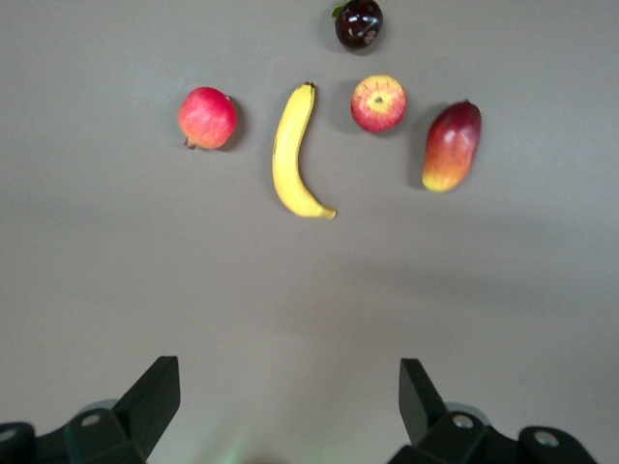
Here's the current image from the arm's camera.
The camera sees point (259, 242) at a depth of 587 mm.
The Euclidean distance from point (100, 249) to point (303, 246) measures 332 mm.
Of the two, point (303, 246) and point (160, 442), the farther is point (160, 442).
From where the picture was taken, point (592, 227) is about 547 mm away.
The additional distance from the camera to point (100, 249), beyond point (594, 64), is 107 mm.
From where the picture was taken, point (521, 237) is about 557 mm away.
